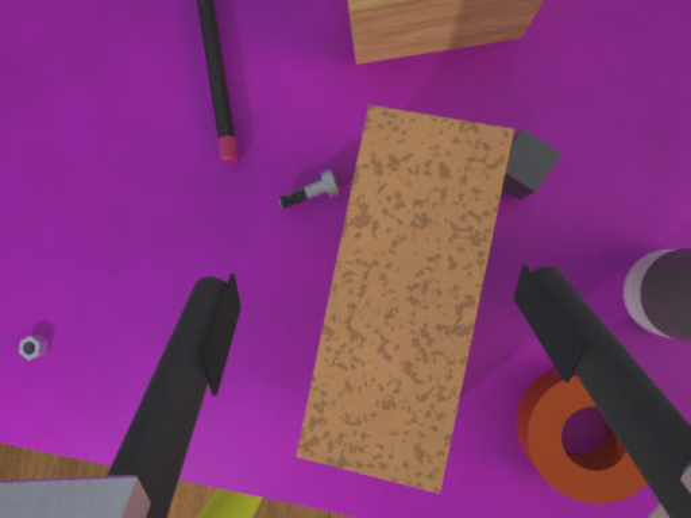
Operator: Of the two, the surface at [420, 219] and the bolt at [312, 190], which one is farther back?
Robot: bolt at [312, 190]
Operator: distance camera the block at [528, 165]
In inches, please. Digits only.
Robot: 8.2
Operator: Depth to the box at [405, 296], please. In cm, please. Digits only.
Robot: 16.6
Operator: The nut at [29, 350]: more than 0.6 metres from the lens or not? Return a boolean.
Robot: false
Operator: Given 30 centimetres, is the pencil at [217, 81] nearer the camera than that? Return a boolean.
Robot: true
